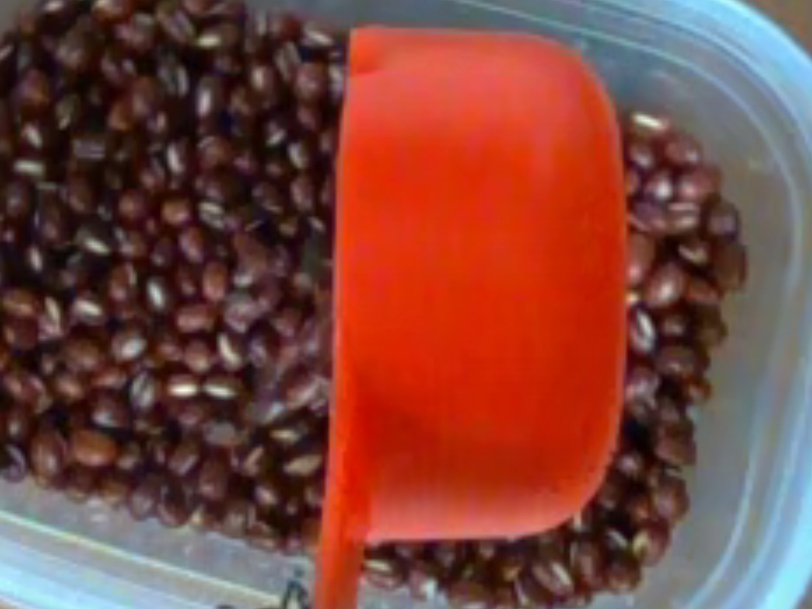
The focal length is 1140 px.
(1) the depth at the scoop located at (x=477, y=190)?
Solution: 0.105 m
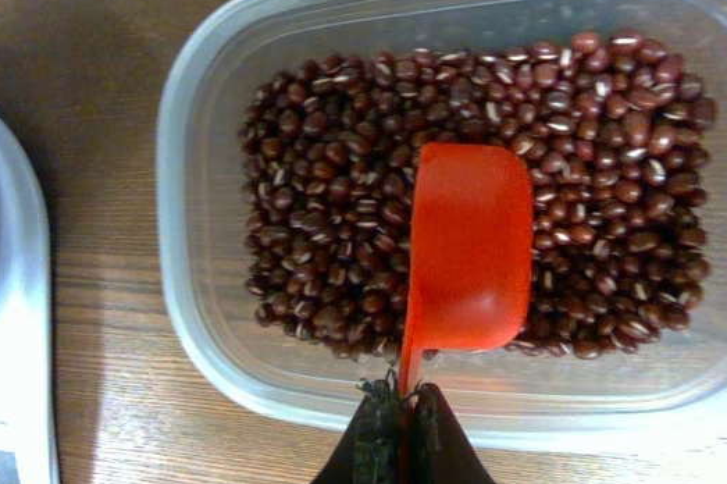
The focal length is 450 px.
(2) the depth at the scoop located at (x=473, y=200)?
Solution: 0.105 m
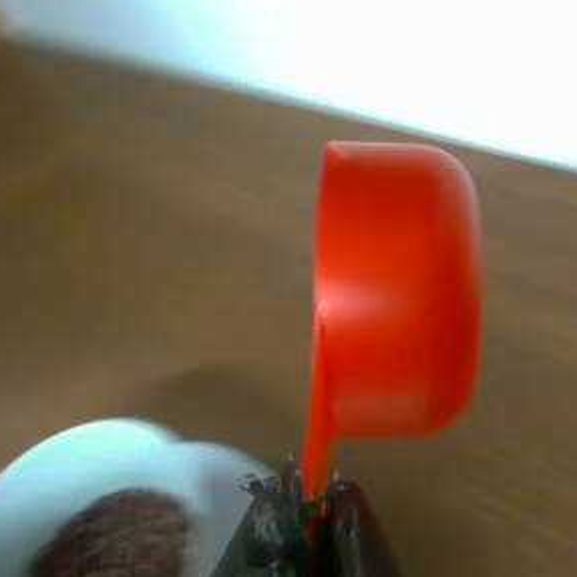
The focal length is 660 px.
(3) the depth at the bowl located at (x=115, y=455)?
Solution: 0.309 m
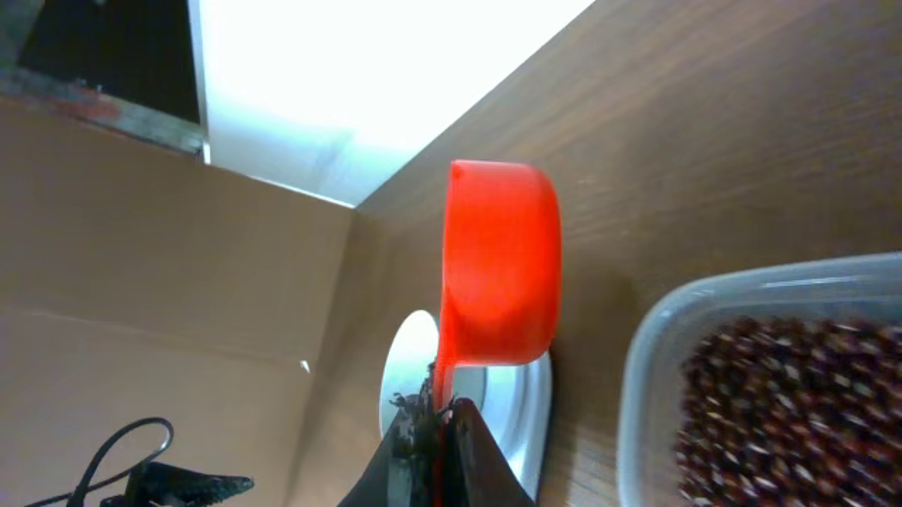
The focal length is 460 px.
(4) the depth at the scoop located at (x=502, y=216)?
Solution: 0.106 m
